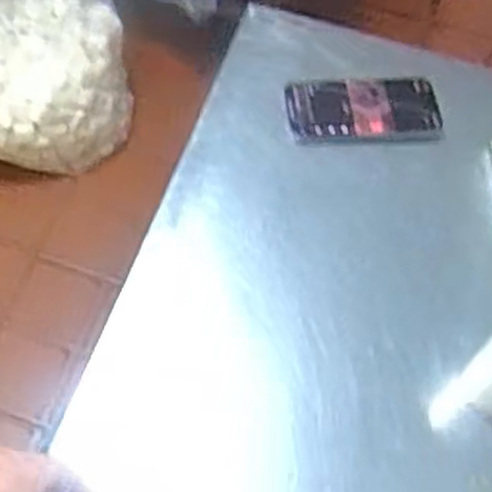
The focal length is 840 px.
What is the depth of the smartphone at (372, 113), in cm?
79.7
